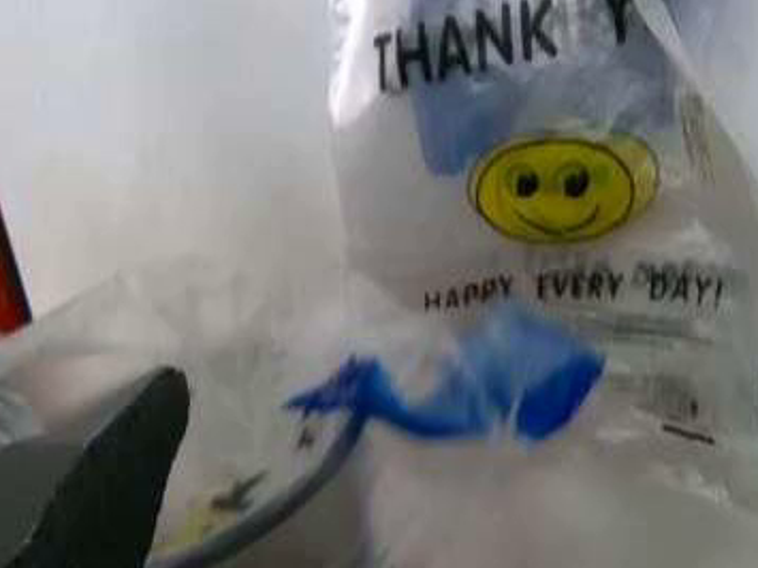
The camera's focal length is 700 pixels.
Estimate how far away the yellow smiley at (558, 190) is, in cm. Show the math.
Real size ≈ 12.3 cm
Edge pixels: (470, 190), (656, 190)
Apparent size = 656 − 470 = 186 px
Depth = focal length × real size ÷ apparent size = 700 × 12.3 ÷ 186 = 46.3 cm
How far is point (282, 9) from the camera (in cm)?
55.7
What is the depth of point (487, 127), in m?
0.462
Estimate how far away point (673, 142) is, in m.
0.422
